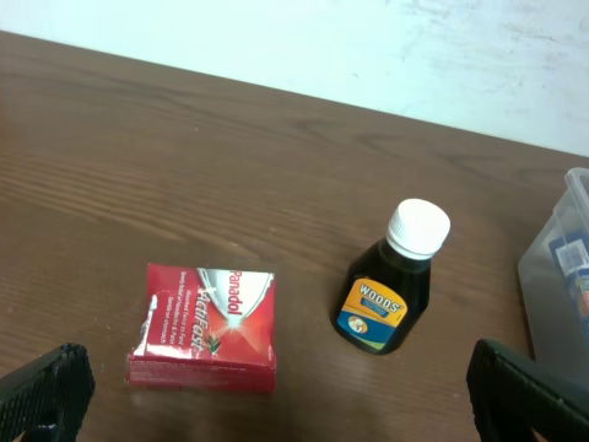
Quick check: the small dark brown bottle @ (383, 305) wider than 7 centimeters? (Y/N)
N.
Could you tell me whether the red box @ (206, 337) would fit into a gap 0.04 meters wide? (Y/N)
N.
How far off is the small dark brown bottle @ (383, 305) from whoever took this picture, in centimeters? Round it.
25 centimeters.
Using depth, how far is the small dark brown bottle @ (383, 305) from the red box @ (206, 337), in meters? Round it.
0.11 meters.
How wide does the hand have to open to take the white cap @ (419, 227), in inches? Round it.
1 inch.
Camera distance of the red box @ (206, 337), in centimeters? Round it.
23 centimeters.
